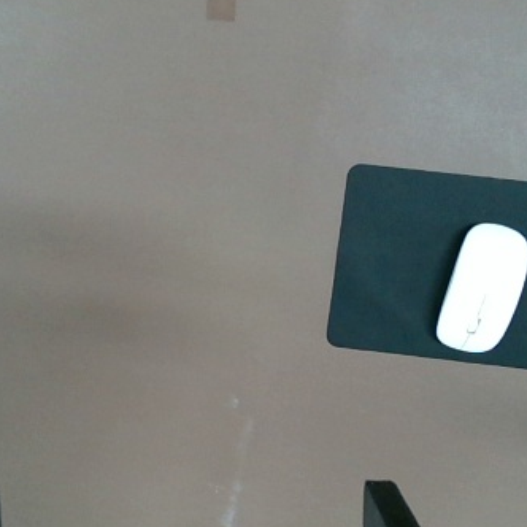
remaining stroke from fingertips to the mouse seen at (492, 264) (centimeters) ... 34.6
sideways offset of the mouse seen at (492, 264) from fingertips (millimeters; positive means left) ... -231
